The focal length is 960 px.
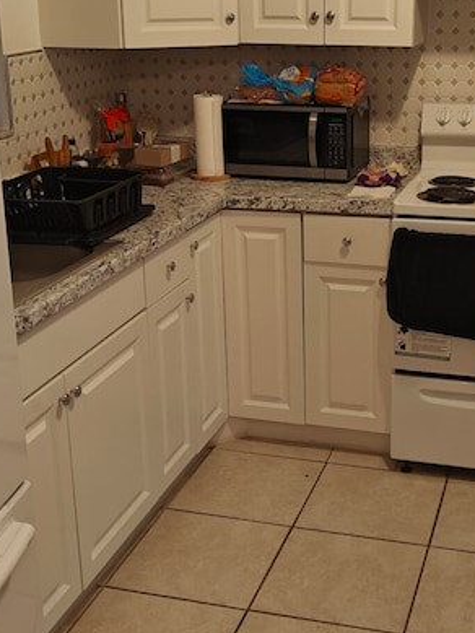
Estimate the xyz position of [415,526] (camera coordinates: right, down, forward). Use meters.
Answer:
(0.56, 0.65, 2.99)

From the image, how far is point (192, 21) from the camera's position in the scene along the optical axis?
325 centimetres

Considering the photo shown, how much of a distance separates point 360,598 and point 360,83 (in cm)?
173

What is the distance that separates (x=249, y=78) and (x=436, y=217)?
0.94 m

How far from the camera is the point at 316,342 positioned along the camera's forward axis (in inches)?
130

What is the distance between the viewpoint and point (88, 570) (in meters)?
2.59

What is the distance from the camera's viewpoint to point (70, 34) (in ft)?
10.5

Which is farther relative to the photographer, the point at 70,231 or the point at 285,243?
the point at 285,243

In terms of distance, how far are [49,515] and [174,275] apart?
86 cm

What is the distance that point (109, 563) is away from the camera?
2833 mm

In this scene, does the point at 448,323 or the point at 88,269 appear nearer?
the point at 88,269

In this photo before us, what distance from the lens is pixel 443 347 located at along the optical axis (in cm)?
306

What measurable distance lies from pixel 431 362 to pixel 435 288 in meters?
0.28

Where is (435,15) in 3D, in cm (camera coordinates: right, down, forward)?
(72, -110, 338)

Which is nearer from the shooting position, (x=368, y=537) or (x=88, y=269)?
(x=88, y=269)

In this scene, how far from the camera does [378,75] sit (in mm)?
3511

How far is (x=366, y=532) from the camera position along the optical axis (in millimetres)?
2969

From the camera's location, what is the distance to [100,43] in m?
3.18

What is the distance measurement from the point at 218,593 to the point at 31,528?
3.15ft

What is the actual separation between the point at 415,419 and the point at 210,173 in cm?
112

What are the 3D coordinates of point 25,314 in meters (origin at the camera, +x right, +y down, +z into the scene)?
(-0.46, -0.01, 2.12)
